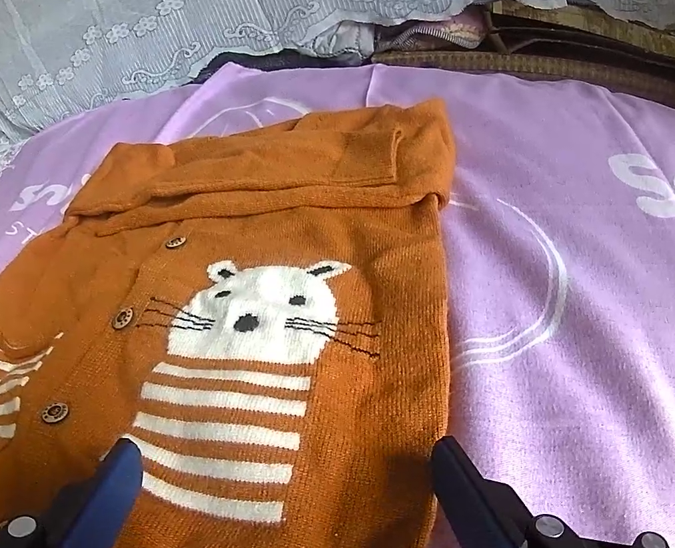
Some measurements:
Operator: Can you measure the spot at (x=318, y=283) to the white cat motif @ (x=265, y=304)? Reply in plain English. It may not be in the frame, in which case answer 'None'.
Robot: Just about 25mm.
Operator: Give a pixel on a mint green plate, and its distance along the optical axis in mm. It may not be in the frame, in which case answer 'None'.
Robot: None
